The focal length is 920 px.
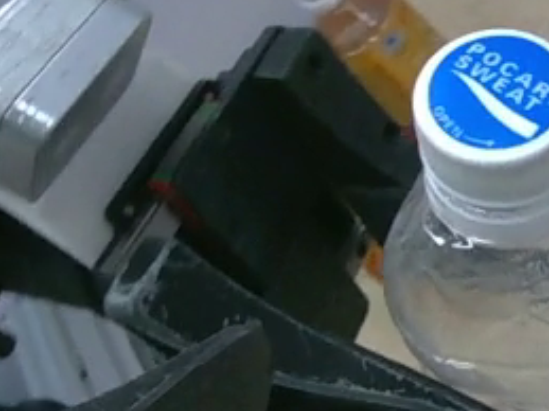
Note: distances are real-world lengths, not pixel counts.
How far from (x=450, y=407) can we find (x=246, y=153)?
90mm

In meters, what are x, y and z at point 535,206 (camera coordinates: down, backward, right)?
(0.001, -0.157, 0.045)

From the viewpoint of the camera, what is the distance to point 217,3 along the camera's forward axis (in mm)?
801

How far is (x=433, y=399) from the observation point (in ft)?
0.83

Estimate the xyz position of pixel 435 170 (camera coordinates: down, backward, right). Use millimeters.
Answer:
(-6, -162, 28)

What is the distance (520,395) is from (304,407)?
0.07 meters

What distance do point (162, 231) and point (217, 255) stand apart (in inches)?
0.78

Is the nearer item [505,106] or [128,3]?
[505,106]

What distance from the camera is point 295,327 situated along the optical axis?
9.91 inches

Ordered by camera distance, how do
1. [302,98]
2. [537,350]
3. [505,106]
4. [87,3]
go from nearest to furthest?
[505,106] < [537,350] < [87,3] < [302,98]

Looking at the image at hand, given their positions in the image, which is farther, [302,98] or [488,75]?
[302,98]

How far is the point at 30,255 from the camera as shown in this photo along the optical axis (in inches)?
12.41

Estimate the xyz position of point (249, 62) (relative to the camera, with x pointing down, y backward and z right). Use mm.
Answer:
(-41, -272, -7)

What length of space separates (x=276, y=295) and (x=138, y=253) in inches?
2.20

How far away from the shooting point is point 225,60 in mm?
830

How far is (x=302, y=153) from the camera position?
286 millimetres

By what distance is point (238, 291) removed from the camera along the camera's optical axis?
9.74 inches

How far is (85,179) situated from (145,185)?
0.02 m

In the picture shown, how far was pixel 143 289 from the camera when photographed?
9.16 inches

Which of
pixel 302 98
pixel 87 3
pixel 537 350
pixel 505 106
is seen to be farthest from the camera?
pixel 302 98

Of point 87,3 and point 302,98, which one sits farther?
point 302,98

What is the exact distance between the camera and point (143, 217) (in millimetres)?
259

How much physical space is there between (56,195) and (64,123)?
33 millimetres
